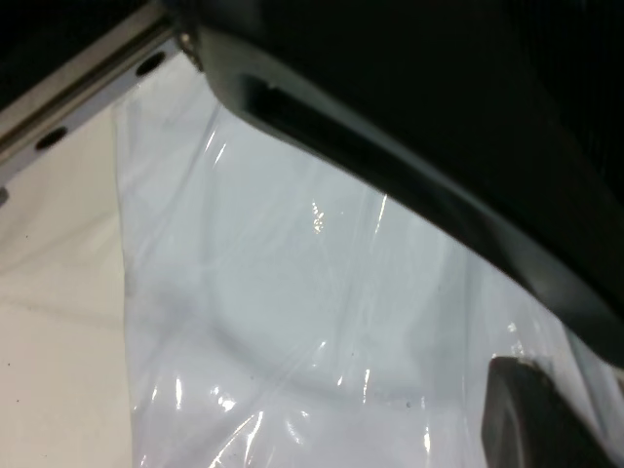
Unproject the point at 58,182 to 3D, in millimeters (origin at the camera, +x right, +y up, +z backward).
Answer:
(-157, 36, -377)

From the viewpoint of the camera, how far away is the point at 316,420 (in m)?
0.213

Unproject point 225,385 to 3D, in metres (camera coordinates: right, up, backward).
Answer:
(-0.033, -0.060, -0.244)

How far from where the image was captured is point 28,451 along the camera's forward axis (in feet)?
0.999

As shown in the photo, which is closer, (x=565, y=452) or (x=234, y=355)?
(x=565, y=452)

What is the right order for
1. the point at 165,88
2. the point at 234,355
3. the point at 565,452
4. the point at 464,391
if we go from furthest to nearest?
the point at 165,88 > the point at 234,355 > the point at 464,391 > the point at 565,452

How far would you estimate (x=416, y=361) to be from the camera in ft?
0.658

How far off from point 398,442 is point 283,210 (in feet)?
0.357

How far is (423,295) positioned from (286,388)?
2.51 inches

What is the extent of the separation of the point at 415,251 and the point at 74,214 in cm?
22.8

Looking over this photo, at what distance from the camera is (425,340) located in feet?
0.660

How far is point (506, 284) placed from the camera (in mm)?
185

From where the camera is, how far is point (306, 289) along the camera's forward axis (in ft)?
0.773

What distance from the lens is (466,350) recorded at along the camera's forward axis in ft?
0.629

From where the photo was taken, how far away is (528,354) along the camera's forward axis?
17.0cm

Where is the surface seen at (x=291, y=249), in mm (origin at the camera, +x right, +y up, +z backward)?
(-7, -4, -248)

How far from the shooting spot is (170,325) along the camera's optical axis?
27.6 cm

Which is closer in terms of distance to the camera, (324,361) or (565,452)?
(565,452)

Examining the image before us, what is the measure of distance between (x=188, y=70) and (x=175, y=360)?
167 millimetres

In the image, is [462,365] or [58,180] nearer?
[462,365]

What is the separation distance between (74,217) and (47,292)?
1.82 inches

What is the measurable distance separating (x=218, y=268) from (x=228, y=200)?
0.112 ft

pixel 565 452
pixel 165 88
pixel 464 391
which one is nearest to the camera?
pixel 565 452
